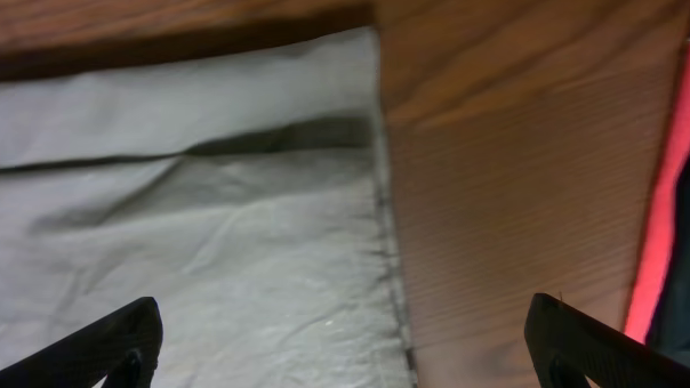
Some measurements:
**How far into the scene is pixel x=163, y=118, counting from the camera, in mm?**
Approximately 181 millimetres

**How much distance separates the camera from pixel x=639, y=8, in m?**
Approximately 0.19 metres

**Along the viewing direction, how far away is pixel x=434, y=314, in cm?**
Approximately 26 centimetres

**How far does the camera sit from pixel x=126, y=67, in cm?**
Approximately 17 centimetres

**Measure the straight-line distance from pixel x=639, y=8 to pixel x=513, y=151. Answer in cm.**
Approximately 9 centimetres

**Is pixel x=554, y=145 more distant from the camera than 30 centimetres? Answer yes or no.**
No

